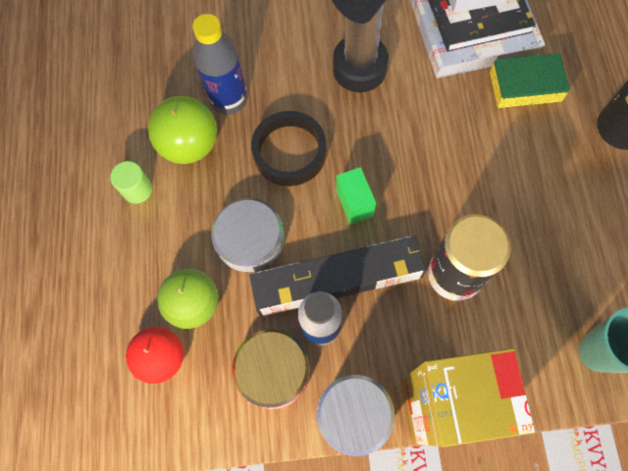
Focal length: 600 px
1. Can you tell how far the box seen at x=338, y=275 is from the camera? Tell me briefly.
Depth: 682 millimetres.
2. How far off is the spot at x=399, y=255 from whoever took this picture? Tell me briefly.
About 688 millimetres.
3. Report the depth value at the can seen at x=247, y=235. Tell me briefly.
701 millimetres.
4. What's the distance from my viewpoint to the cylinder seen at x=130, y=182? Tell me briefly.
Roughly 716 millimetres from the viewpoint.
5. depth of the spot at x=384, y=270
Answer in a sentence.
Its depth is about 683 millimetres.
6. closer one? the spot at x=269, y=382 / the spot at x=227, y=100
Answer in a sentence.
That would be the spot at x=269, y=382.
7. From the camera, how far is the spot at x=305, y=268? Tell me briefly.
About 686 millimetres.
